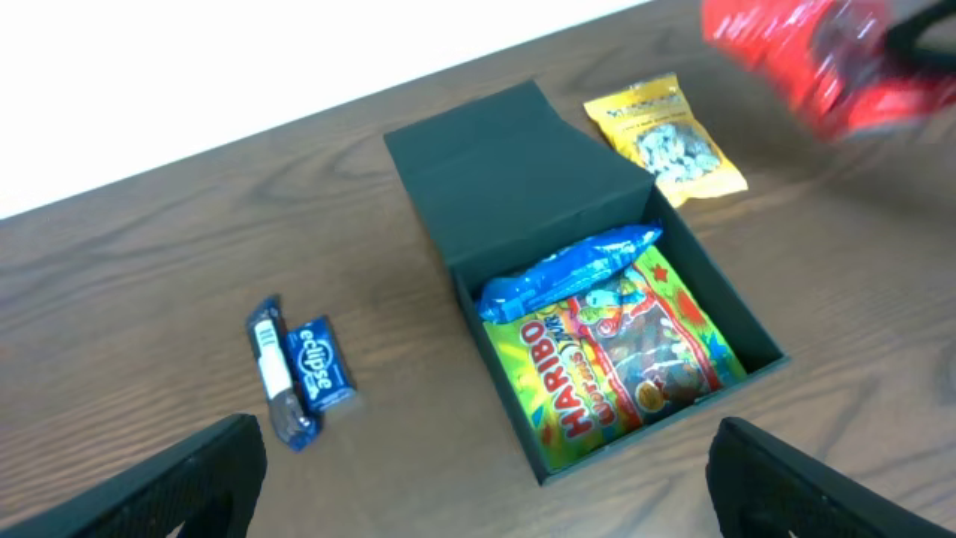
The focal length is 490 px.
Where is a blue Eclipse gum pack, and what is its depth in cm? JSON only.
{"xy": [314, 348], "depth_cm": 43.8}
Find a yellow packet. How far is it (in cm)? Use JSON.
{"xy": [652, 129], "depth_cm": 52.2}
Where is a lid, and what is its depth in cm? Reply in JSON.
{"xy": [505, 172], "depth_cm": 50.7}
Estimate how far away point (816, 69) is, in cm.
29.6
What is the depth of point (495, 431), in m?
0.416
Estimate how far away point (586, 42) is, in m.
0.634
